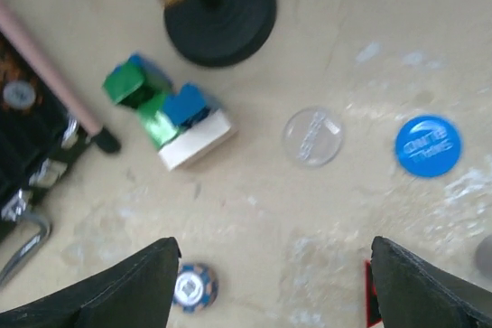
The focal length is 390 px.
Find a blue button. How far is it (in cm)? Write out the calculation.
Pixel: (430, 144)
Edge pixels: (405, 169), (451, 124)
Size in the image = √((451 - 405)² + (169 - 124)²) = 64 px
True size ≈ 4.9 cm
Distance = focal length · true size / size in the image = 390 · 4.9 / 64 = 29.9 cm
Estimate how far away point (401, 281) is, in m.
0.113
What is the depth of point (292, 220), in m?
0.334
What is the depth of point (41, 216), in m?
0.384
